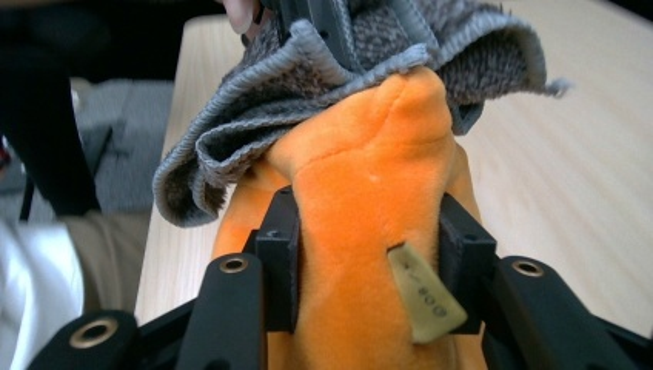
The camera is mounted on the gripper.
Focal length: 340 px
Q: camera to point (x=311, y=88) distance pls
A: That's 8.4 centimeters.
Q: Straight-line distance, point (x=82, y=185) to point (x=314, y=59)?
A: The distance is about 48.5 centimeters.
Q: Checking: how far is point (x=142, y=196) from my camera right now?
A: Its depth is about 111.7 centimeters.
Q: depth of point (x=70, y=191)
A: Estimated at 44.2 centimeters.
